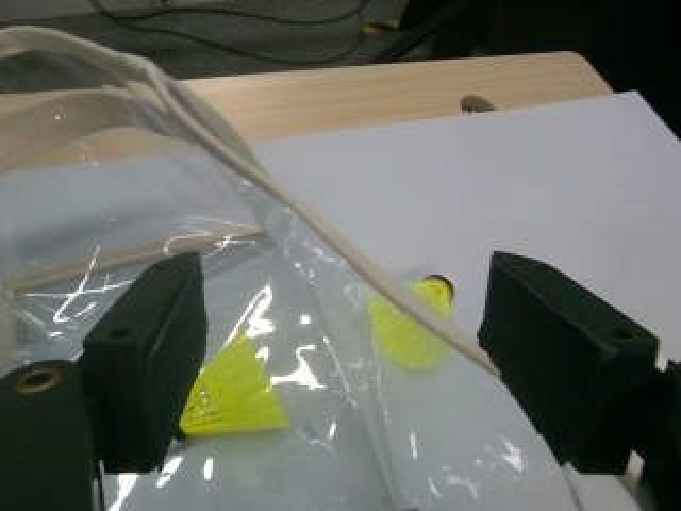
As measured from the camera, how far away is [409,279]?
384mm

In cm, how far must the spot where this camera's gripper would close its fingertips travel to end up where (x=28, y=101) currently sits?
22.1

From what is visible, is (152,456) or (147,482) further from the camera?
(147,482)

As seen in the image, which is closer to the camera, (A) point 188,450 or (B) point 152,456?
(B) point 152,456

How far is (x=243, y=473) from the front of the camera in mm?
275

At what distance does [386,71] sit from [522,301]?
0.504m

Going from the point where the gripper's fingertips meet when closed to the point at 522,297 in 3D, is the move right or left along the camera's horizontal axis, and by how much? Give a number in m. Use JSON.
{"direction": "right", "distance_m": 0.034}

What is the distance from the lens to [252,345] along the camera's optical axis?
0.310m

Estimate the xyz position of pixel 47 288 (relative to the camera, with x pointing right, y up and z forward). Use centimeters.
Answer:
(-19.1, -2.2, 28.2)

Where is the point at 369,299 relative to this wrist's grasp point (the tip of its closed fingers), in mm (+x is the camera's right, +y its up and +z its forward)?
(21, -27, 247)

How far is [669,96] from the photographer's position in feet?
3.358

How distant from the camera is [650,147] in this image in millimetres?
592

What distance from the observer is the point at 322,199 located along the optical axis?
1.291 feet

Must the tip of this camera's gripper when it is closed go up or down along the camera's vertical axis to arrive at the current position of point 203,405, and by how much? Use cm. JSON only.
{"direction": "down", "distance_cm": 8.6}

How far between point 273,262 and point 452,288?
138 millimetres

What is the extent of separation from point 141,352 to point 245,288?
271 millimetres

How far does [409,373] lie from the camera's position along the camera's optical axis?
13.53 inches

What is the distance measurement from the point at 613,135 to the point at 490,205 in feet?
0.793

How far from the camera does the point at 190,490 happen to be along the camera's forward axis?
0.262m

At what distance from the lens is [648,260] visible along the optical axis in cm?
49.1

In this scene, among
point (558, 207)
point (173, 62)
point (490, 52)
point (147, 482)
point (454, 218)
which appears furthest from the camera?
point (490, 52)

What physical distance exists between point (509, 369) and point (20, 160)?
0.867 feet

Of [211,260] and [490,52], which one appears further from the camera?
[490,52]

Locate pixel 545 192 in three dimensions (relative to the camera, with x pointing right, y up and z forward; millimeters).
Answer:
(208, 64, 492)

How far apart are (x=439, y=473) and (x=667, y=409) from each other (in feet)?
0.911

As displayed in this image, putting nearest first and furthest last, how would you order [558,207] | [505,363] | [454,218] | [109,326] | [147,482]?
[109,326]
[505,363]
[147,482]
[454,218]
[558,207]

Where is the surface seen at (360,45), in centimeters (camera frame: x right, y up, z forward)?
(6.8, 73.8, 162.9)
